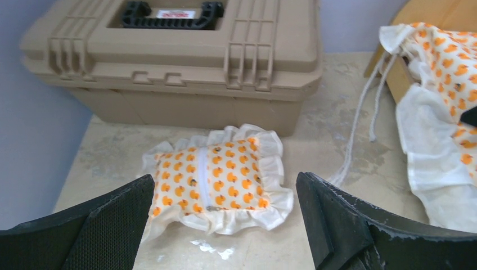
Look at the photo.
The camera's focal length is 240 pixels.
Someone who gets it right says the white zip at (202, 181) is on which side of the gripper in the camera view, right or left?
left

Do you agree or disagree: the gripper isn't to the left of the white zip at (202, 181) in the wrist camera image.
agree

